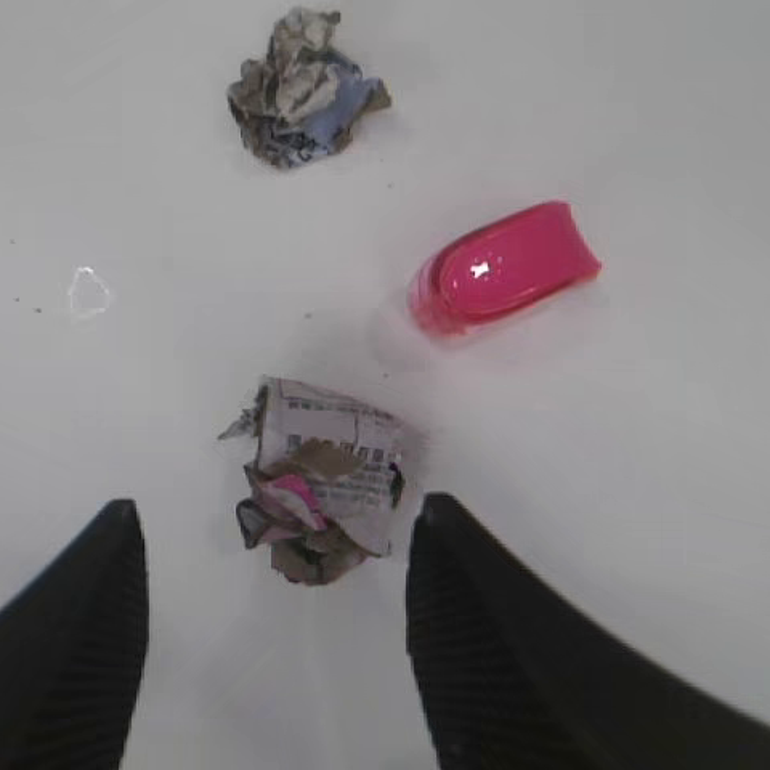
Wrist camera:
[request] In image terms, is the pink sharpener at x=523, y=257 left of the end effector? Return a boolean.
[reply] False
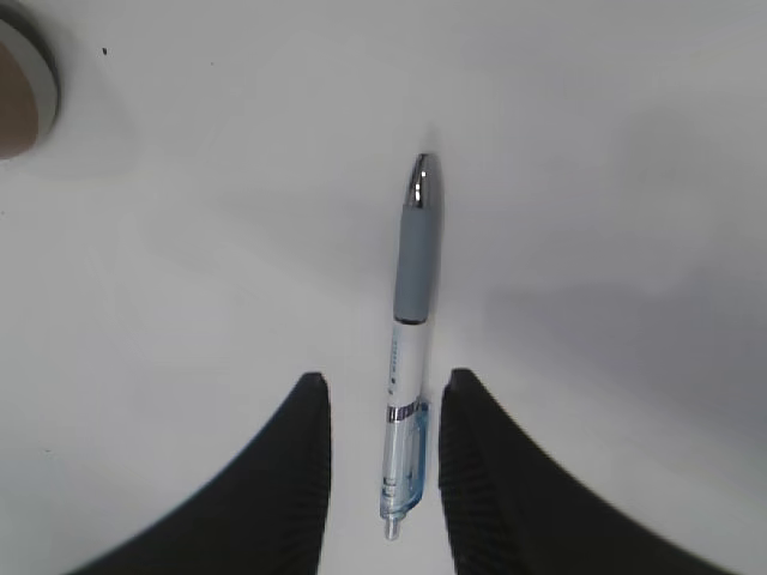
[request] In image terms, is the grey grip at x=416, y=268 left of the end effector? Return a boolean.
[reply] False
